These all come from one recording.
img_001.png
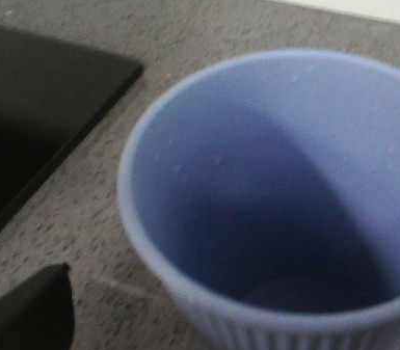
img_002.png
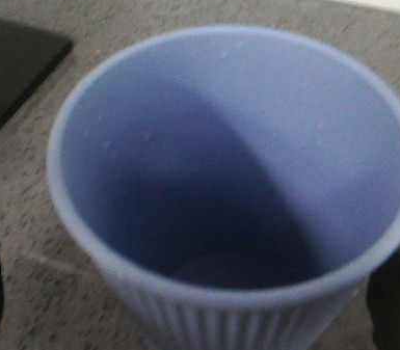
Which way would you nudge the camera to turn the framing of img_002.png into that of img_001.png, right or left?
Left
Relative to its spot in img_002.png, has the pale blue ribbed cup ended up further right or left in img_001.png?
Right
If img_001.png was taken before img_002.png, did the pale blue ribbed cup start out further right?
Yes
